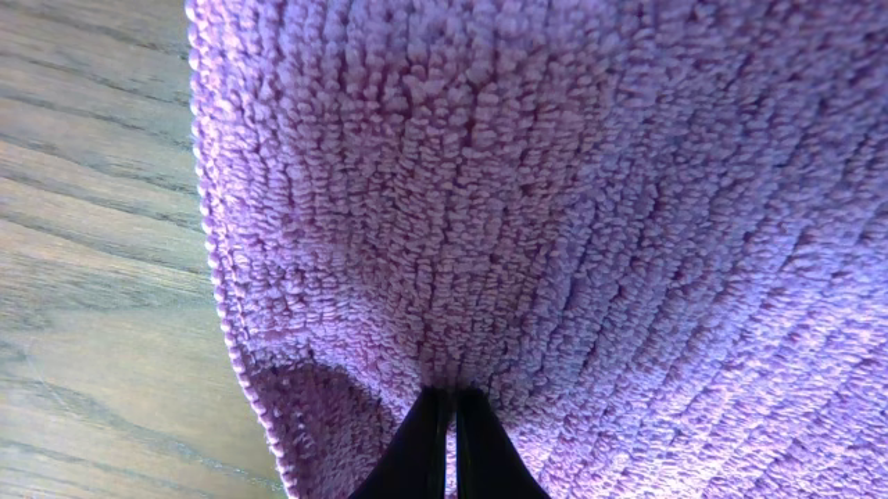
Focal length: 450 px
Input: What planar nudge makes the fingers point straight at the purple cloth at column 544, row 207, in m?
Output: 0.016m to the right, then 0.048m up.
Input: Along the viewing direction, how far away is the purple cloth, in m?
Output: Approximately 0.068m.
